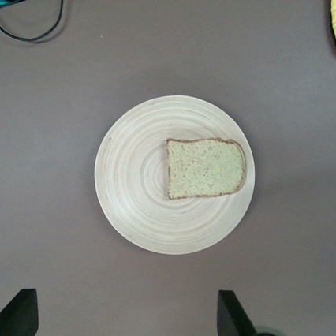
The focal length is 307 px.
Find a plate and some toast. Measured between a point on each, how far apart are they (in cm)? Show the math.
Plate: at (129, 189), depth ≈ 60.1 cm
Toast: at (205, 169), depth ≈ 56.8 cm
Offset in the image plane ≈ 14.9 cm
Depth offset = 60.1 − 56.8 = 3.3 cm
Straight-line distance = √(offset in the image plane² + depth offset²) = √(14.9² + 3.3²) = 15.3 cm
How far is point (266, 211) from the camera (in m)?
0.615
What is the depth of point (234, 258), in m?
0.634
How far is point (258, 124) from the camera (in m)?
0.593
